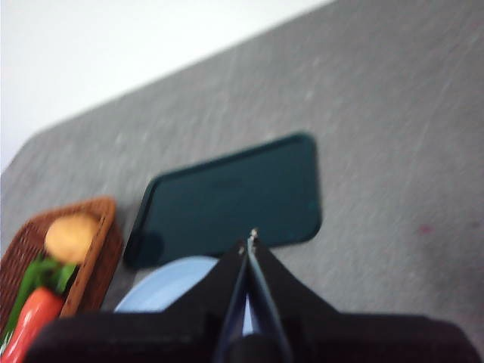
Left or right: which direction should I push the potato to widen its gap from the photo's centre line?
left
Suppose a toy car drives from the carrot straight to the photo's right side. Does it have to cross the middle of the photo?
yes
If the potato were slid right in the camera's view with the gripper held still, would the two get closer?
yes
